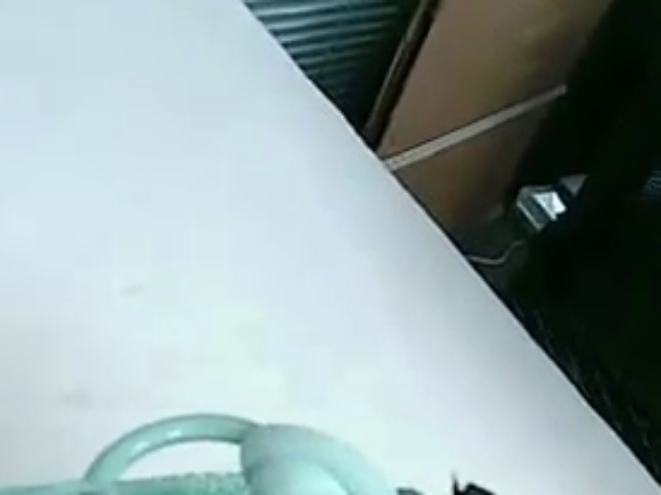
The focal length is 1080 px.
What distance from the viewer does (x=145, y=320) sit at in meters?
0.41

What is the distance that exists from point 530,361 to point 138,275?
0.17 metres

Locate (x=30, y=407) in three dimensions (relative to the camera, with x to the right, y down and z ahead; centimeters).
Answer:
(-9.8, 5.3, 36.4)

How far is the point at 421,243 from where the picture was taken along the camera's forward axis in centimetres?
49.5

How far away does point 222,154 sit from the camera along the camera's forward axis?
0.48m

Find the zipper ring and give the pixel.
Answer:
(169,493)

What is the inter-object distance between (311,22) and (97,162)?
2.386ft

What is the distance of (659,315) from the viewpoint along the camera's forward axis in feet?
1.81

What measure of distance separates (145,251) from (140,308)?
2.8cm

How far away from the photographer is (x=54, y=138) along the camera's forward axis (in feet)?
1.46

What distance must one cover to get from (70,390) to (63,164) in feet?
0.34

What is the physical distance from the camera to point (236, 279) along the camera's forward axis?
0.44 meters

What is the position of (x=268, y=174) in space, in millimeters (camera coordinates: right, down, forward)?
(-27, -32, 483)

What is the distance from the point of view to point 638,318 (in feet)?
1.85

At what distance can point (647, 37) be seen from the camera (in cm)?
50.1

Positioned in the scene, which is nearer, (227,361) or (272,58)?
(227,361)
